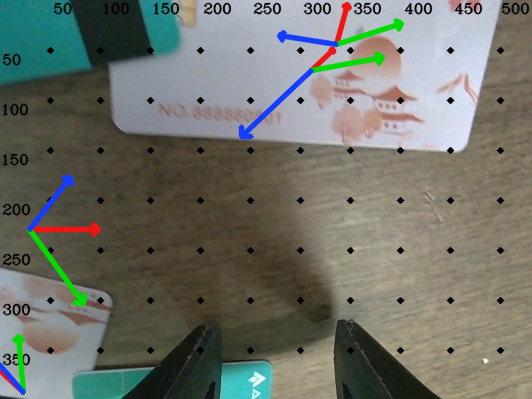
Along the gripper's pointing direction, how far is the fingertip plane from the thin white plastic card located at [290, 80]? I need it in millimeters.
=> 11 mm.
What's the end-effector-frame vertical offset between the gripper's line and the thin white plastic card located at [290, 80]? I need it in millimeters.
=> Up by 66 mm.
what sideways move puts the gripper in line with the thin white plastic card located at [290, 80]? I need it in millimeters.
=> Right by 3 mm.
